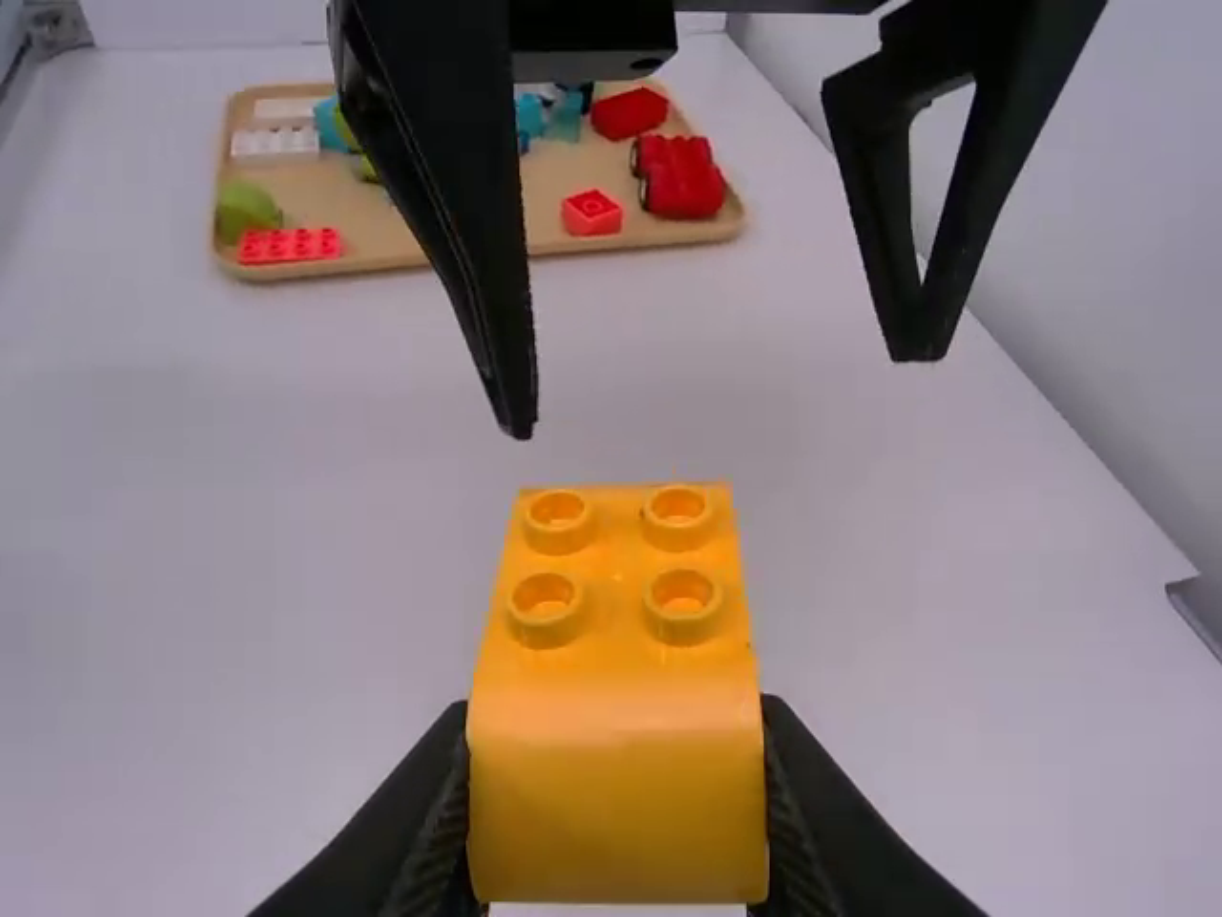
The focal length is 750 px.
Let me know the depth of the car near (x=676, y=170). Estimated at 560 mm.
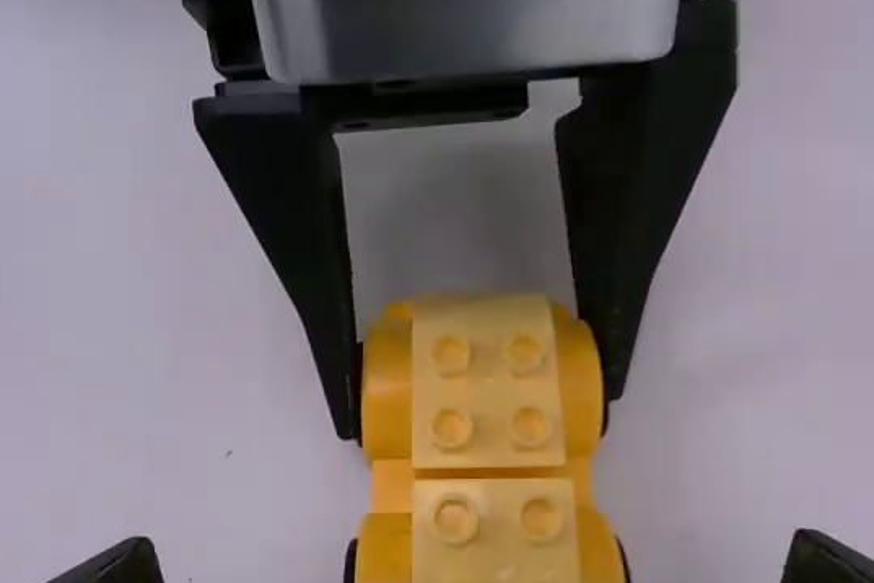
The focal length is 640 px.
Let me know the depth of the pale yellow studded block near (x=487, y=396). Estimated at 134 mm.
